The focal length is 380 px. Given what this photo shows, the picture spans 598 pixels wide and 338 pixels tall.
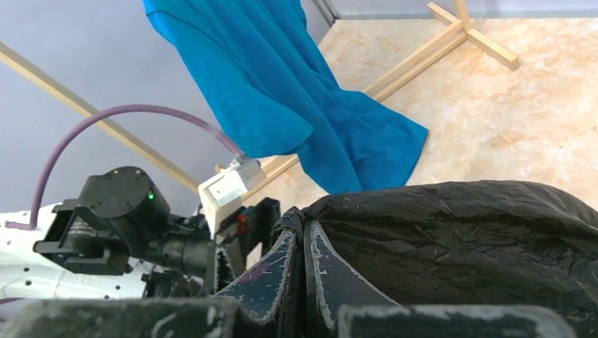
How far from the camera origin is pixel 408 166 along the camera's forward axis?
0.612 metres

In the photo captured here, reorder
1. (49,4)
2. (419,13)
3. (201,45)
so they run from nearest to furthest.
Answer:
1. (201,45)
2. (49,4)
3. (419,13)

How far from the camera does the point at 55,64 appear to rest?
69.8cm

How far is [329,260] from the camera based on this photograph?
0.098 metres

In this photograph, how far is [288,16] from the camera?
2.112 ft

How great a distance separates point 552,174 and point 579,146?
0.052 m

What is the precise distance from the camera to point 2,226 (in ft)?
1.404

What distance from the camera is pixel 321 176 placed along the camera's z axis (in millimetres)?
594

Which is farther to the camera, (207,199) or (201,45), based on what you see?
(201,45)

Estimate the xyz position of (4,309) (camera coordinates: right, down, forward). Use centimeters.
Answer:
(-54.9, 26.3, 72.1)

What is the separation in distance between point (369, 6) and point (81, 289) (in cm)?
84.0

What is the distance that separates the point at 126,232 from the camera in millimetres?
345

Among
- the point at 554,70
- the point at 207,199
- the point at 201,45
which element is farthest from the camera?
the point at 554,70

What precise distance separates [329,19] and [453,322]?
3.581 ft

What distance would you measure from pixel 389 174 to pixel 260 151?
266mm

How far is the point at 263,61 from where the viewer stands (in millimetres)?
502

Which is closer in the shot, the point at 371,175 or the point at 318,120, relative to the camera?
the point at 318,120

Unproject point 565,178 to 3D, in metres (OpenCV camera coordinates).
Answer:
(0.343, 0.012, 0.471)

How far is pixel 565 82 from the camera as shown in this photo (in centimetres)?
54.1

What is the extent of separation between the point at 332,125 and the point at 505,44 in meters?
0.332

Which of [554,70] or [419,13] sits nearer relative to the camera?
[554,70]

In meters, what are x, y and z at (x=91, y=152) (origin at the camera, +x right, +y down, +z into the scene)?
(-0.416, -0.033, 0.777)

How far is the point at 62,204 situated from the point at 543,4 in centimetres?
79.6
